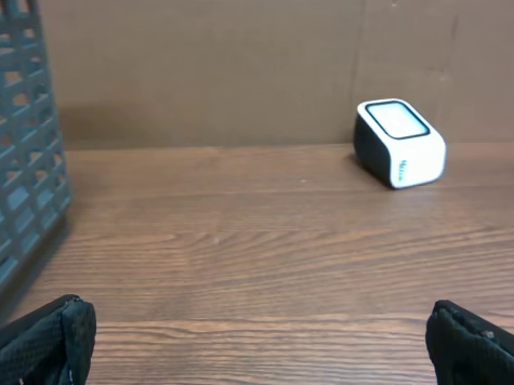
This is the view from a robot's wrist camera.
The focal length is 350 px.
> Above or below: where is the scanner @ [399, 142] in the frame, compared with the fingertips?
Above
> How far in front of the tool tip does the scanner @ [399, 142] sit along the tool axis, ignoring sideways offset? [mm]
Approximately 375 millimeters
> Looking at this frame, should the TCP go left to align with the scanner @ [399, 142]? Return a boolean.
False
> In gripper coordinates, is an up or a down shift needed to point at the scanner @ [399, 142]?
Down
